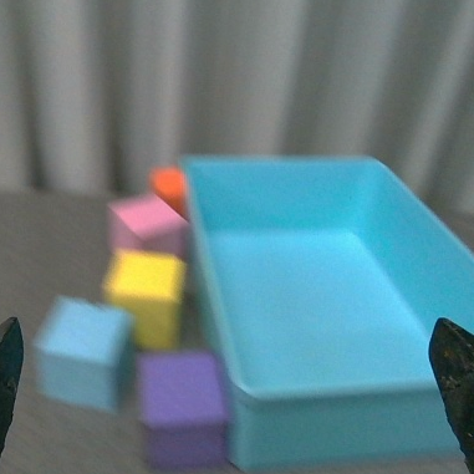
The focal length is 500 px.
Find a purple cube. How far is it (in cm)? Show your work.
Location: (184, 412)
Opposite edges: (140, 412), (226, 408)
Span in pixels = sqrt((226 - 140)^2 + (412 - 408)^2) = 86 px
True span: about 5.8 cm
Depth = focal length * true span / span in pixels = 500 * 5.8 / 86 = 33.7 cm
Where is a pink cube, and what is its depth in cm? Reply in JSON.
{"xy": [143, 225], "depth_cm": 48.3}
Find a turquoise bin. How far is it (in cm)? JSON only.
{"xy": [329, 273], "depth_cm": 54.1}
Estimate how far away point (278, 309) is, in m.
0.490
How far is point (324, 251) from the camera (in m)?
0.577
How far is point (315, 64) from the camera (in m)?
0.656
